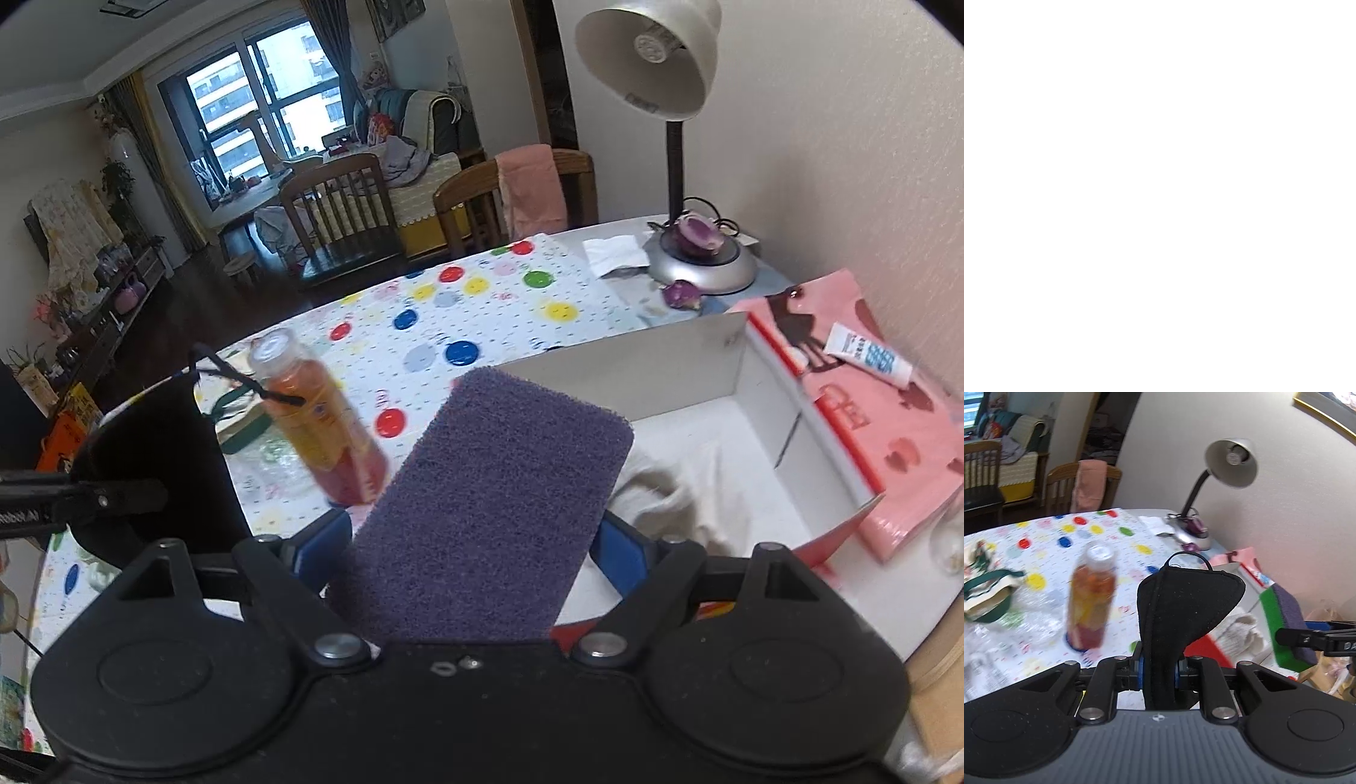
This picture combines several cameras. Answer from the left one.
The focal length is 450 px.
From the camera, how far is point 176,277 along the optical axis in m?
3.498

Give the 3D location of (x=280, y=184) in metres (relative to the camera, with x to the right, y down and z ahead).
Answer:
(-1.520, -1.769, 2.972)

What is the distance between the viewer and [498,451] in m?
0.142

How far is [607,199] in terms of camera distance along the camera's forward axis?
102.0cm

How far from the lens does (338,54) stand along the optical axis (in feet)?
10.511

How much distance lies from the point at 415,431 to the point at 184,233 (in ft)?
15.374

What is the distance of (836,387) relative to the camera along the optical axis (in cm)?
35.3

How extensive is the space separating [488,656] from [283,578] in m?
0.043

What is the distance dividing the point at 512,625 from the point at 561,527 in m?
0.032

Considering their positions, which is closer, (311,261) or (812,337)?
(812,337)

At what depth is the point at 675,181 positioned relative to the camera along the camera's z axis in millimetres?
515

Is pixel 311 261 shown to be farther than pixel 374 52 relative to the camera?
No

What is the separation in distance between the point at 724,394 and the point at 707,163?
49.3 cm

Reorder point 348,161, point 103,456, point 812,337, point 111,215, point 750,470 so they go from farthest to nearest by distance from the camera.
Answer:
1. point 111,215
2. point 348,161
3. point 812,337
4. point 750,470
5. point 103,456

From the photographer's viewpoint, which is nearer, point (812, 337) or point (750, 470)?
point (750, 470)

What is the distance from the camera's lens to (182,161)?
337.2cm

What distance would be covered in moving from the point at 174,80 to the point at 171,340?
9.932 ft

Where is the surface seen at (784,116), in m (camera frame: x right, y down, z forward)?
(0.428, -0.404, 0.404)

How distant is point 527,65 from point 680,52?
5.870 feet

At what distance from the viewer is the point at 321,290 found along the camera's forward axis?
1.493 m

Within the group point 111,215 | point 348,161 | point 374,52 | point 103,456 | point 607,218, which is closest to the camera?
point 103,456

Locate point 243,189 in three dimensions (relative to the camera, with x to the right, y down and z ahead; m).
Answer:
(-2.045, -1.953, 3.249)

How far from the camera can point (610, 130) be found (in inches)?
33.34
